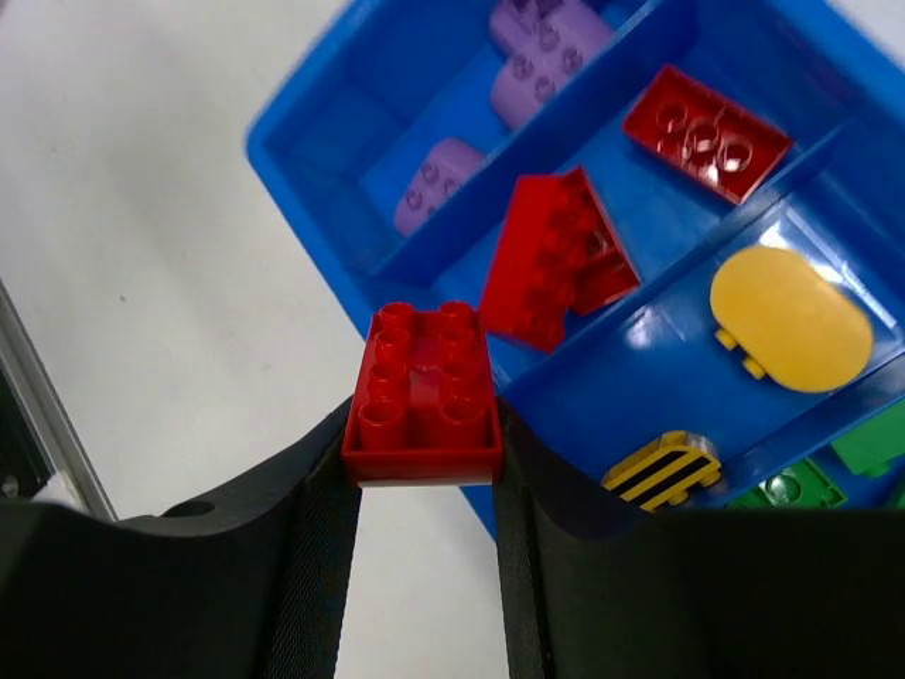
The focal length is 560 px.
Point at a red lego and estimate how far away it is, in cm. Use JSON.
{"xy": [422, 427], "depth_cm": 12.0}
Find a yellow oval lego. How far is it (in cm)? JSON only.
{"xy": [784, 314], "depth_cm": 21.2}
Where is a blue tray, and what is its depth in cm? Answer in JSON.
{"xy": [398, 78], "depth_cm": 28.2}
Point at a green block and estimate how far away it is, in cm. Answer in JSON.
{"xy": [871, 444], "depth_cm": 20.2}
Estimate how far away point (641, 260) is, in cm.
26.5
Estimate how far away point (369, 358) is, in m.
0.141
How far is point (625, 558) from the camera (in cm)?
4.4
